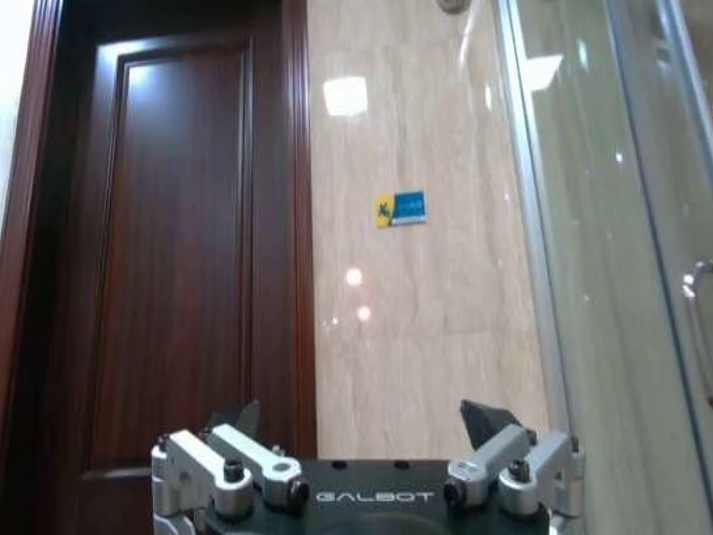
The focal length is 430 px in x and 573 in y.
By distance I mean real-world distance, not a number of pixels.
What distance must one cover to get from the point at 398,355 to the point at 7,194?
3.409 ft

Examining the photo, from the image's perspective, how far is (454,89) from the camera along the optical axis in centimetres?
105.1

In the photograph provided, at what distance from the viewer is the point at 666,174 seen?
0.629m

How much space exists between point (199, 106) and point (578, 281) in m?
1.028

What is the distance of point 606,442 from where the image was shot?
77.3 centimetres

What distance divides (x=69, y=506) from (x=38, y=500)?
0.274 feet

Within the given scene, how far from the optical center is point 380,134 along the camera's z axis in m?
1.032

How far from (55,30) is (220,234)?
2.164 feet

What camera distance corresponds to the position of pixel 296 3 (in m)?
1.129

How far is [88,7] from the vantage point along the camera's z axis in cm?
123.7

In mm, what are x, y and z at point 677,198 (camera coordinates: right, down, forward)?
(445, -72, 608)

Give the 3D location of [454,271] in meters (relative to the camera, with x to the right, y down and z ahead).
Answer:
(0.216, 0.006, 0.953)

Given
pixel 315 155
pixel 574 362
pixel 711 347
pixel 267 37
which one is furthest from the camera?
pixel 267 37

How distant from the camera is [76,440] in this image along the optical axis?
100.9cm

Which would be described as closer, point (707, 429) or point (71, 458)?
point (707, 429)

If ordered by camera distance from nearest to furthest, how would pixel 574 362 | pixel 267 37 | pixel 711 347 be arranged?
pixel 711 347 → pixel 574 362 → pixel 267 37

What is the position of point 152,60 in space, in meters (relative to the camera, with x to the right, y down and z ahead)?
(-0.613, -0.466, 1.251)

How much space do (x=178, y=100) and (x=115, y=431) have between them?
70.0 cm

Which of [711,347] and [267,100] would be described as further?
[267,100]

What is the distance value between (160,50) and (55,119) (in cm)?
32.5

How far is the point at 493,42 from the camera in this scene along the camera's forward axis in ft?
3.539

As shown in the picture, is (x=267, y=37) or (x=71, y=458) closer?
(x=71, y=458)

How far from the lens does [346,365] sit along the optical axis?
91.5 cm
